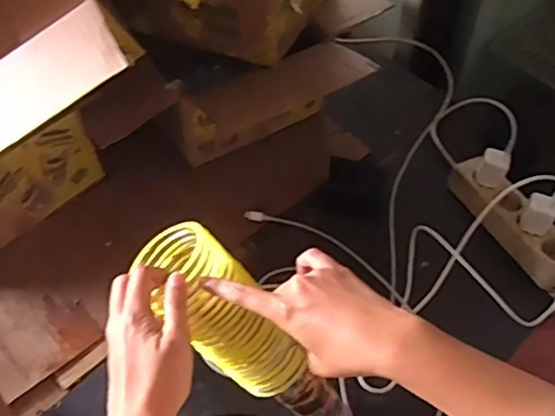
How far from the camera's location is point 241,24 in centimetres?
72.0

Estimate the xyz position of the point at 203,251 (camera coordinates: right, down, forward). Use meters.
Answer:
(-0.060, 0.035, 0.466)

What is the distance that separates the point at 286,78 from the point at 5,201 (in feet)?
1.292

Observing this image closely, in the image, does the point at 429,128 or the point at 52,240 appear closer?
the point at 52,240

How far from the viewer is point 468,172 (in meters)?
0.776

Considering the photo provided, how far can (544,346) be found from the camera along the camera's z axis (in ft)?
2.267

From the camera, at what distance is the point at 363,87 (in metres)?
0.917

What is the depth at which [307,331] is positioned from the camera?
388 mm

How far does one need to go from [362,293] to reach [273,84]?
0.457 m

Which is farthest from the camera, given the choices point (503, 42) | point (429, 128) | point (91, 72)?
point (503, 42)

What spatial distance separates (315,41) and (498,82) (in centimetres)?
46.5

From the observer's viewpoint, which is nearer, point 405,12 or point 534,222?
point 534,222

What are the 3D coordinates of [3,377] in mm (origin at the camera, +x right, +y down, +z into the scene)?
(-299, 185, 632)

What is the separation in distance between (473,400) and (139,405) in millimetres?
214

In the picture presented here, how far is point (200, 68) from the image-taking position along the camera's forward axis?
80.1 cm

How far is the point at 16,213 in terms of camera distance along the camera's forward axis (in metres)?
0.730

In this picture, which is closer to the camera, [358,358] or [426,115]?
[358,358]

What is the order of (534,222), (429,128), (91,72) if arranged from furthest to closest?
(429,128)
(534,222)
(91,72)

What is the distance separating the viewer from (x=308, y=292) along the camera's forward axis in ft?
1.305

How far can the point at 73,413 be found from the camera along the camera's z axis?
2.031 feet

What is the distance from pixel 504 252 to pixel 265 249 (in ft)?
1.042

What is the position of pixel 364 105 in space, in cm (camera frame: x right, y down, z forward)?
(13.9, -16.3, 90.4)

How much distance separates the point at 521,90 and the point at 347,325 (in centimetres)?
85.0
